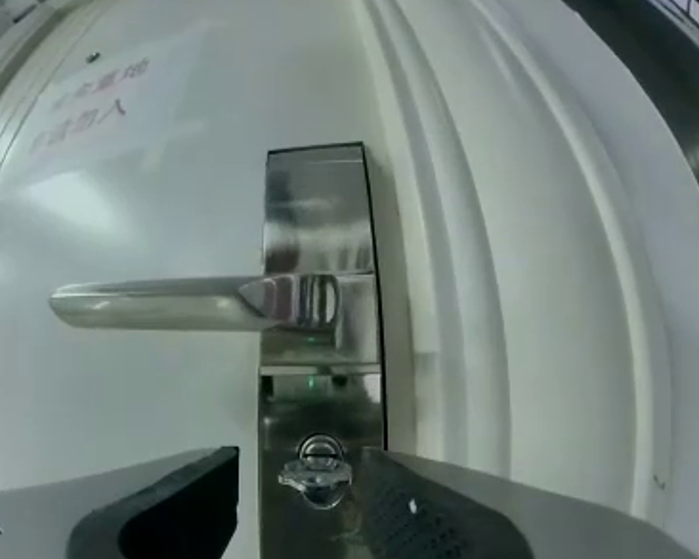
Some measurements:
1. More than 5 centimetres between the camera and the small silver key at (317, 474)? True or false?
True.
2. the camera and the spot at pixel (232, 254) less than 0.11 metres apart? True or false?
False.
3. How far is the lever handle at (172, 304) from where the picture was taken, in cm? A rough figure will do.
Around 9 centimetres.
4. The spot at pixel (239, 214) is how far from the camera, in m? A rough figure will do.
Around 0.18 metres.
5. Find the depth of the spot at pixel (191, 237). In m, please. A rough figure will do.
Around 0.17 metres.
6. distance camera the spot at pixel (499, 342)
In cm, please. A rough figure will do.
Around 12 centimetres.
